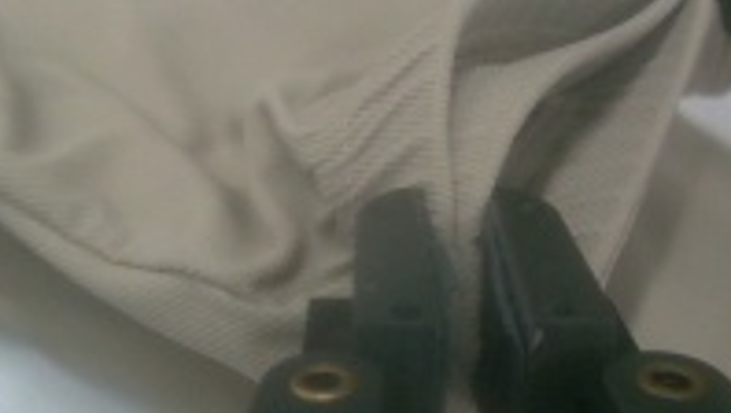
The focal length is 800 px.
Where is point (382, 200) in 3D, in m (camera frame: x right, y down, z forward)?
(0.002, -0.001, 0.112)

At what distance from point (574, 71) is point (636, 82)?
1.2 centimetres

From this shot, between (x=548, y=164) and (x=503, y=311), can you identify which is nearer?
(x=503, y=311)

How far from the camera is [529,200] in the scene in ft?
0.350

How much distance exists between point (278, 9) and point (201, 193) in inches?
3.04

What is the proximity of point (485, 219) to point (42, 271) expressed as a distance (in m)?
0.111

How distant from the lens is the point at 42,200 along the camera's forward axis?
16.5 cm

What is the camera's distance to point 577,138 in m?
0.140

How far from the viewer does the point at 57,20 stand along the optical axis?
0.689 ft

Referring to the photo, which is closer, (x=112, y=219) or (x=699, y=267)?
(x=112, y=219)

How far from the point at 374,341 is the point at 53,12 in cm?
17.0

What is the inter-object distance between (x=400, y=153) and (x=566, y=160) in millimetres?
33

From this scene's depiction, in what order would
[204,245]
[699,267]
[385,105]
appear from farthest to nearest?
[699,267]
[204,245]
[385,105]

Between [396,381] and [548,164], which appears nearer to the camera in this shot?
[396,381]

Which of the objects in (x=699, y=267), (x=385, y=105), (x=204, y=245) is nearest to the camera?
(x=385, y=105)

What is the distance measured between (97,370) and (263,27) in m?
0.104

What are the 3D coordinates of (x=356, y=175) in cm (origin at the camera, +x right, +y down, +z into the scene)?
(-0.1, -0.5, 12.5)

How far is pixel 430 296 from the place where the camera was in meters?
0.084

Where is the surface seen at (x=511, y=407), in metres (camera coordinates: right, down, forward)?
(0.015, 0.020, 0.080)

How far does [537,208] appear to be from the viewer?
103mm

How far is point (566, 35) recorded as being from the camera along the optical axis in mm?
151

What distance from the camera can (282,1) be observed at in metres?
0.230

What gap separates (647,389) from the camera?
69 millimetres
